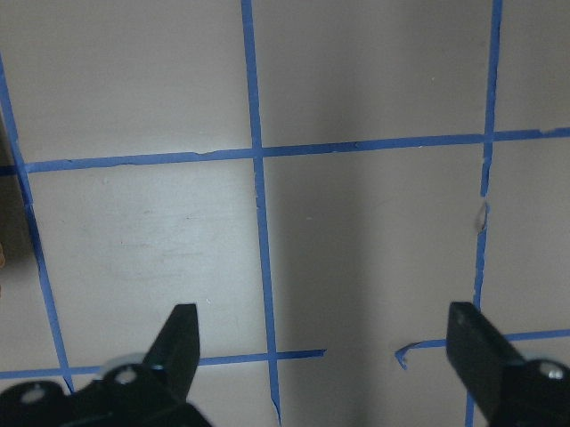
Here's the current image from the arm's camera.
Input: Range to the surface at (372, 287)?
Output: 46.5 cm
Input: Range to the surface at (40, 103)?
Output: 40.0 cm
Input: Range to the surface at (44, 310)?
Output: 45.5 cm
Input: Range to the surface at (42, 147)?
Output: 41.0 cm
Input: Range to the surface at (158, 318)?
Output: 46.3 cm
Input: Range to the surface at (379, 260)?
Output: 45.7 cm
